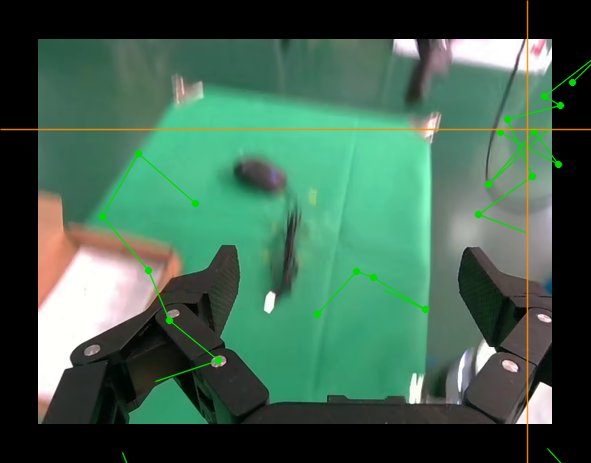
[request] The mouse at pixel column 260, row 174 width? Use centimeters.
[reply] 5.2 cm
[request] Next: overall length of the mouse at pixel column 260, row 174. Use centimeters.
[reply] 10.0 cm
